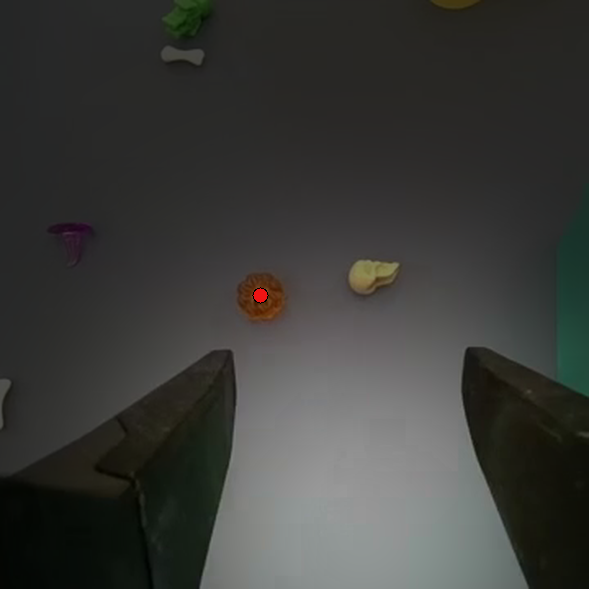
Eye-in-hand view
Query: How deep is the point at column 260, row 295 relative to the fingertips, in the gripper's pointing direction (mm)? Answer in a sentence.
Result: I'd say 145 millimetres.
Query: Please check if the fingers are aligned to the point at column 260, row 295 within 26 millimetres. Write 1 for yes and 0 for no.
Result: 0
